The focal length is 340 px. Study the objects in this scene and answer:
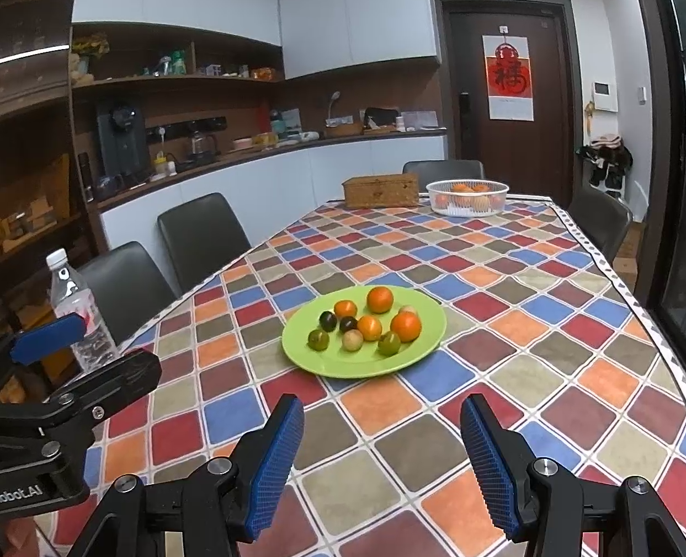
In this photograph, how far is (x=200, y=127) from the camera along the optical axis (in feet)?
5.86

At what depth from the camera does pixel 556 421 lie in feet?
0.86

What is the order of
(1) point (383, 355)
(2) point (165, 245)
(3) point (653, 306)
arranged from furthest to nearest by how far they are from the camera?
(3) point (653, 306), (2) point (165, 245), (1) point (383, 355)

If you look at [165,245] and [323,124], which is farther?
[323,124]

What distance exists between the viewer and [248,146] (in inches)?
75.98

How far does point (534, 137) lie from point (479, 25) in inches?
37.78

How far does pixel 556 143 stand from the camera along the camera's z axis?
2004mm

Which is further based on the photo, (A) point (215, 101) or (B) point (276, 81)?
(B) point (276, 81)

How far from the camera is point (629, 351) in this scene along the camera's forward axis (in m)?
0.32

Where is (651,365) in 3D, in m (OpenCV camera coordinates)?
(0.382, 0.101, 0.283)

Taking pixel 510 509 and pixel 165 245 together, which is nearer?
pixel 510 509

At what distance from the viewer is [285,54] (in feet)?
6.45

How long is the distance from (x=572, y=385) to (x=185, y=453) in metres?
0.43

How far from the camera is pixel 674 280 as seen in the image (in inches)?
48.07

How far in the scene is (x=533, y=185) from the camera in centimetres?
220.4

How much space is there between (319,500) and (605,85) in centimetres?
267.0

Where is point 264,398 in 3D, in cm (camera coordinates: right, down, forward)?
(-9.4, 13.8, 37.3)

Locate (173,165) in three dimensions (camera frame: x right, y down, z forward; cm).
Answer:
(-89.1, -59.9, 155.2)

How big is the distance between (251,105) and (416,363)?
2436 millimetres

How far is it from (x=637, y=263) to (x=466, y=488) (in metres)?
2.12

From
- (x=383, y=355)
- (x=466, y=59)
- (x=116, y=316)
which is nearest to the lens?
(x=383, y=355)

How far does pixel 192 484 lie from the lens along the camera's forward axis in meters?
0.07

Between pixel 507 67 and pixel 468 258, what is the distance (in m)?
2.16
